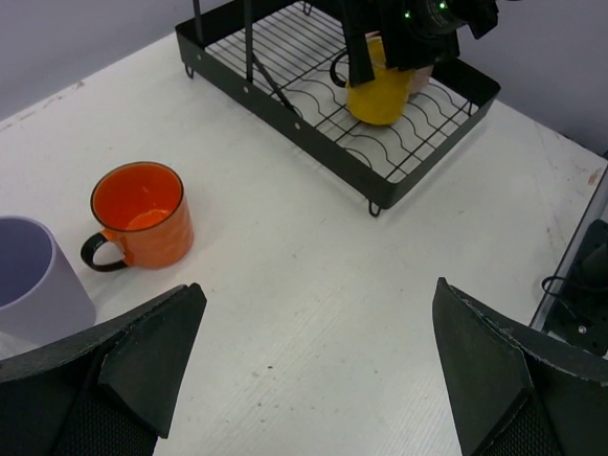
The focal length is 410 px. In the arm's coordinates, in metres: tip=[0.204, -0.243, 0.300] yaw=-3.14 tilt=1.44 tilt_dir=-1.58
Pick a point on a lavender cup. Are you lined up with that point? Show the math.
Lavender cup: pixel (42, 305)
Where the gripper would land if lowered straight down: (291, 443)
Offset right in the picture ≈ -0.204 m
Offset up in the picture ≈ 0.078 m
Picture right, in the arm's axes = (cos(yaw), sin(yaw)) = (cos(-3.14), sin(-3.14)) = (-1.000, -0.002)
Picture up, in the arm's axes = (-sin(yaw), cos(yaw)) = (0.002, -1.000)
Move = offset right × picture right + offset up × picture up = -0.204 × (-1.000, -0.002) + 0.078 × (0.002, -1.000) = (0.204, -0.078) m
Target = tip + move = (0.204, -0.243) + (0.204, -0.078) = (0.408, -0.321) m
Length of the move = √(0.204² + (-0.078)²) = 0.218 m
Lined up (within 0.02 m)? 0.218 ≥ 0.02, so no
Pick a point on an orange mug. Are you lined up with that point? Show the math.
Orange mug: pixel (137, 201)
Where the gripper would land if lowered straight down: (291, 443)
Offset right in the picture ≈ -0.187 m
Offset up in the picture ≈ 0.235 m
Picture right, in the arm's axes = (cos(yaw), sin(yaw)) = (cos(-3.14), sin(-3.14)) = (-1.000, -0.002)
Picture up, in the arm's axes = (-sin(yaw), cos(yaw)) = (0.002, -1.000)
Move = offset right × picture right + offset up × picture up = -0.187 × (-1.000, -0.002) + 0.235 × (0.002, -1.000) = (0.187, -0.235) m
Target = tip + move = (0.204, -0.243) + (0.187, -0.235) = (0.391, -0.478) m
Length of the move = √(0.187² + (-0.235)²) = 0.300 m
Lined up (within 0.02 m)? 0.300 ≥ 0.02, so no
